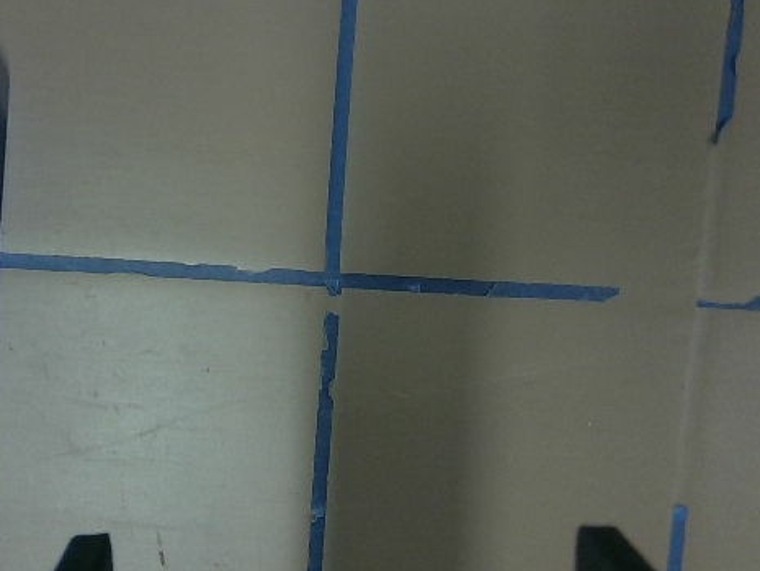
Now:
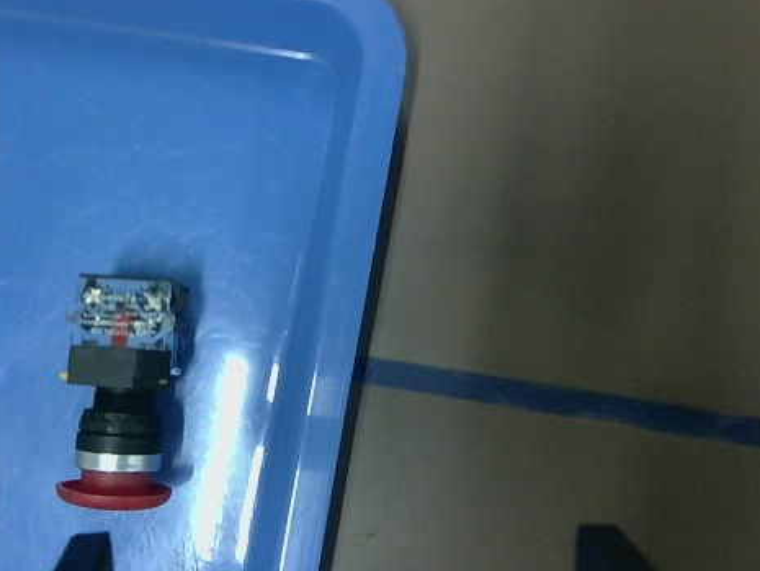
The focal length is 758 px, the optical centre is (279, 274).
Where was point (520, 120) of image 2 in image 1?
[67, 108]
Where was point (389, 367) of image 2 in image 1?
[12, 257]
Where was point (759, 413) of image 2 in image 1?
[207, 260]
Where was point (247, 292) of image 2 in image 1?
out of view
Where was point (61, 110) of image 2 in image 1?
out of view
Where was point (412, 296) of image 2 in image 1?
[18, 215]
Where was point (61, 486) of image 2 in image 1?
out of view
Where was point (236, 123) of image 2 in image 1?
out of view
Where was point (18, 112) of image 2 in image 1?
out of view
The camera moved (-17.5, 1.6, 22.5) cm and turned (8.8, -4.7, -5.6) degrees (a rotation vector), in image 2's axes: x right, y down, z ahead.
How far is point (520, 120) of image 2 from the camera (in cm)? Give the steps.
Same point in image 1: (67, 108)
Lens distortion: small
With the camera's turn undone = (67, 108) rotated by (-8.8, 4.7, 5.6) degrees = (148, 213)
Parallax in x = 148 − 520 = -372 px
Pixels from centre = 148 − 279 = -131 px
Depth = (focal length × move right − pixels from centre × move ahead) ÷ parallax = (758 × (-17.5) − (-131) × 22.5) ÷ (-372) = (-13265 − (-2947.5)) ÷ (-372) = -10317.5 ÷ (-372) = 27.7 cm
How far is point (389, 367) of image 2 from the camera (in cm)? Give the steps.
Same point in image 1: (12, 257)
Lens distortion: small
With the camera's turn undone = (12, 257) rotated by (-8.8, 4.7, 5.6) degrees = (76, 350)
Parallax in x = 76 − 389 = -313 px
Pixels from centre = 76 − 279 = -203 px
Depth = (focal length × move right − pixels from centre × move ahead) ÷ parallax = (758 × (-17.5) − (-203) × 22.5) ÷ (-313) = (-13265 − (-4567.5)) ÷ (-313) = -8697.5 ÷ (-313) = 27.8 cm
